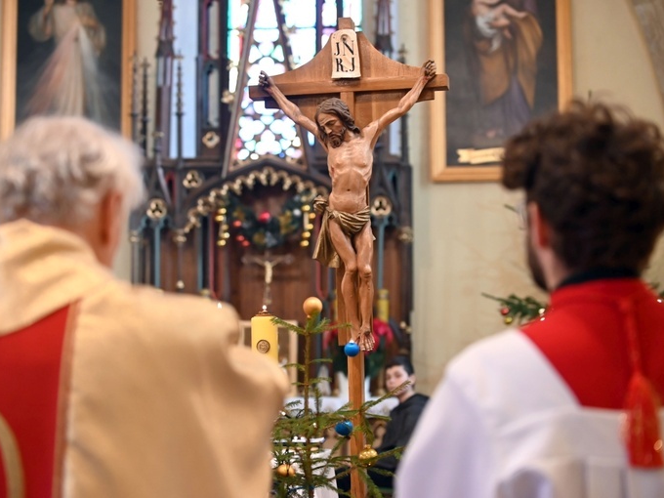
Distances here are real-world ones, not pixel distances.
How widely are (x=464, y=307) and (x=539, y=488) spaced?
721cm

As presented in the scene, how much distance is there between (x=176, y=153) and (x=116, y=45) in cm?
133

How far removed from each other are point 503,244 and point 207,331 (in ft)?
23.7

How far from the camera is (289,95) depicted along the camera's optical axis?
13.8 feet

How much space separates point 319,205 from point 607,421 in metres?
2.57

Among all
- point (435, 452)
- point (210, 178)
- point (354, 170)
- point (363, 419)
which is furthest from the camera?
point (210, 178)

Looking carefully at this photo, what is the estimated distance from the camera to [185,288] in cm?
839

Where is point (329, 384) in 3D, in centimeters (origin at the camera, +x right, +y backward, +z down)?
(-2, -828, 117)

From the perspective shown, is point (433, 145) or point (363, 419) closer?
point (363, 419)

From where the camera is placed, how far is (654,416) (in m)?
1.47

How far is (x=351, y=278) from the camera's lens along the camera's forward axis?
3903mm

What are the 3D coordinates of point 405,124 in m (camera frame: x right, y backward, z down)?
(0.63, -8.20, -1.07)

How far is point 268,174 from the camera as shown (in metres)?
8.16

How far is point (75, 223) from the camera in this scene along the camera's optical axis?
1.65m

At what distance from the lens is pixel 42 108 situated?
8857 millimetres

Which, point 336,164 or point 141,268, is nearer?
point 336,164

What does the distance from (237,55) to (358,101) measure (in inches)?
193

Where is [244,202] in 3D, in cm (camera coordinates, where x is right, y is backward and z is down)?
(-77, -841, -41)

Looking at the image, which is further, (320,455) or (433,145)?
(433,145)

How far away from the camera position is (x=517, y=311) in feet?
24.4

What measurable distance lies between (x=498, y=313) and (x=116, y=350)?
7.24 metres

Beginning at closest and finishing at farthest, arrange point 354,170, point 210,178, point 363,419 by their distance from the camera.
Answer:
point 363,419, point 354,170, point 210,178

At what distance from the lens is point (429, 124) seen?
8751 mm
